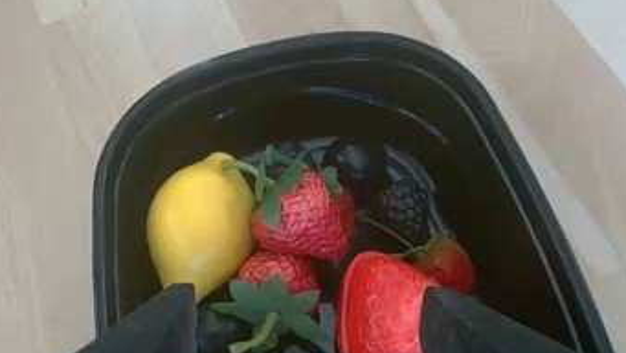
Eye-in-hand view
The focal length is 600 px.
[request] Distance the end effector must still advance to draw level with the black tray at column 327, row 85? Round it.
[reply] roughly 0.16 m
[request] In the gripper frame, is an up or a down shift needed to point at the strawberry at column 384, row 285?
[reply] down
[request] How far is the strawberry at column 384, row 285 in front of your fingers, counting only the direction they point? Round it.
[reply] roughly 0.09 m
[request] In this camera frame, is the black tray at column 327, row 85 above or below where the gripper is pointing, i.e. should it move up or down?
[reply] up
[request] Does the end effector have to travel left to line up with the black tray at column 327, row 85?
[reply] no
